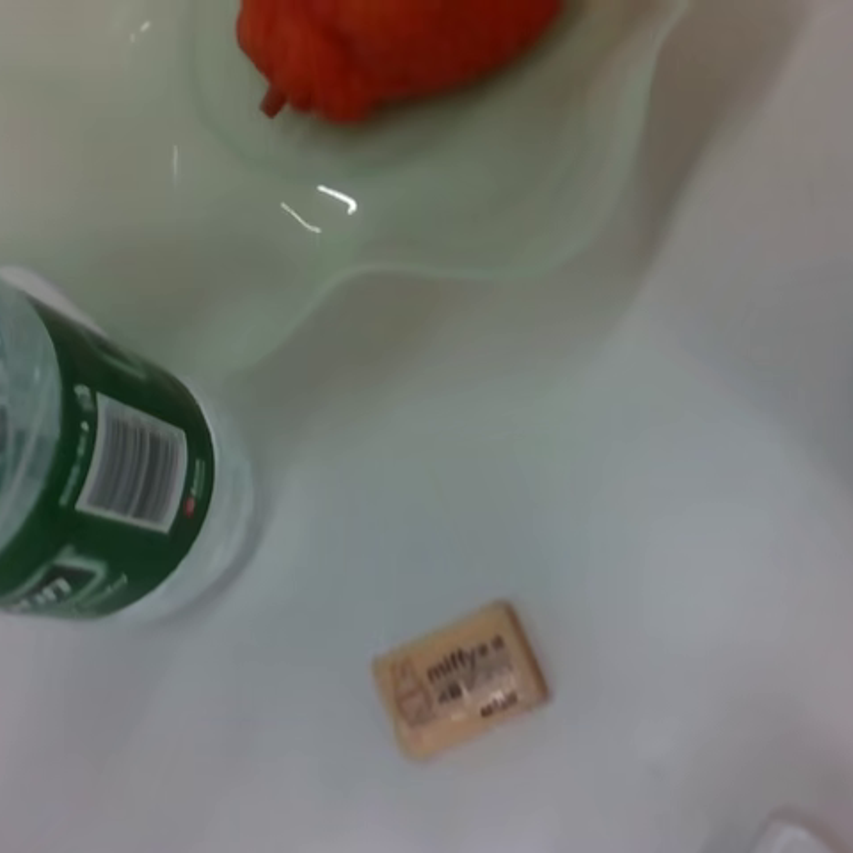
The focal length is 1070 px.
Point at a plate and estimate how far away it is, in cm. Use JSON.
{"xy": [439, 214], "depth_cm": 25.6}
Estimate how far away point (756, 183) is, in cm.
23.9
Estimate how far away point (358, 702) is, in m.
0.236
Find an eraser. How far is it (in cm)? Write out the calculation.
Location: (461, 676)
Edges: (391, 713), (531, 647)
Size in the image = sqrt((531 - 391)^2 + (713 - 647)^2) = 155 px
Real size ≈ 3.2 cm
Distance from the camera = focal length * real size / size in the image = 1070 * 3.2 / 155 = 22.1 cm
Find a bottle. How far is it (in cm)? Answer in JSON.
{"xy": [22, 482], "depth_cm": 17.2}
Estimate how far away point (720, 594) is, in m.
0.221
